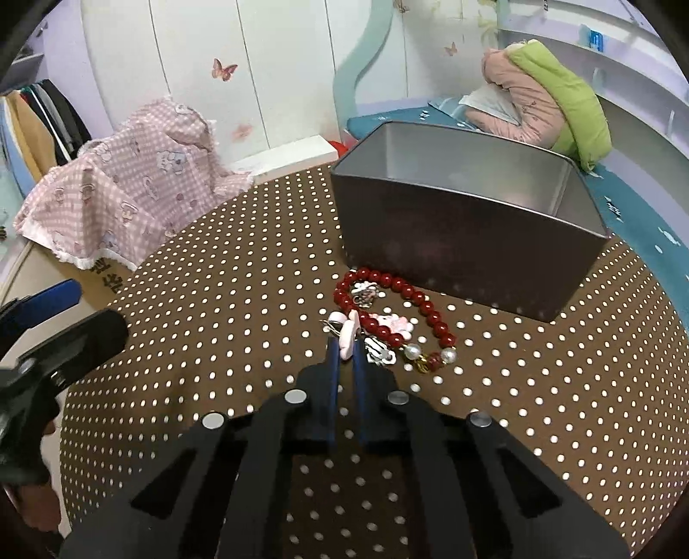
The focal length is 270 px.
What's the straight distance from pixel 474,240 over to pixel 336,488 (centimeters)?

A straight line from pixel 474,240 to pixel 336,488 would be 12.9 cm long.

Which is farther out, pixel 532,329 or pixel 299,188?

Between pixel 532,329 and pixel 299,188, the greater distance from the camera belongs to pixel 299,188.

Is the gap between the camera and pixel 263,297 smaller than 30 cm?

Yep

